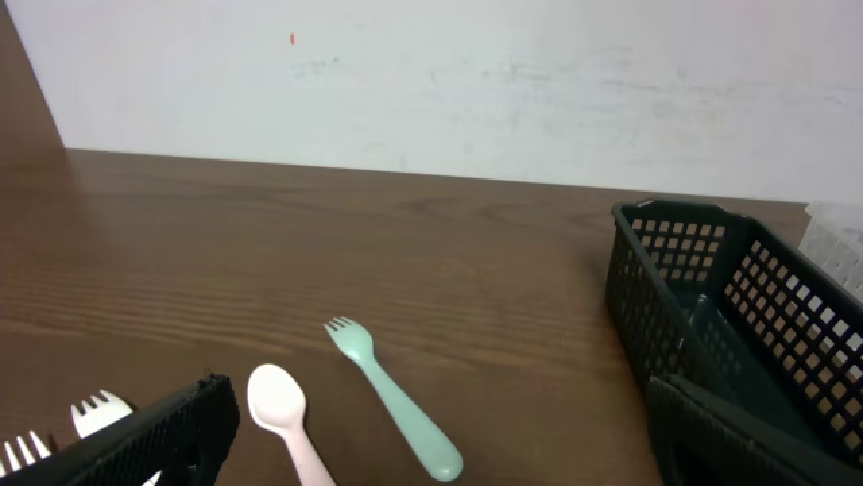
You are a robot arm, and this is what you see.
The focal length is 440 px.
### Would pulling the white spoon seen at (277, 398) toward the pale plastic fork seen at (436, 451) mean dragging it to the right in the image?
yes

### On which side of the white spoon seen at (277, 398), left or right as the camera sees it, should a brace go so it doesn't tip when the gripper pushes it sideways?
left

### Would the dark slotted container seen at (735, 319) appear on the left or right if this photo were shown mirrored?
left

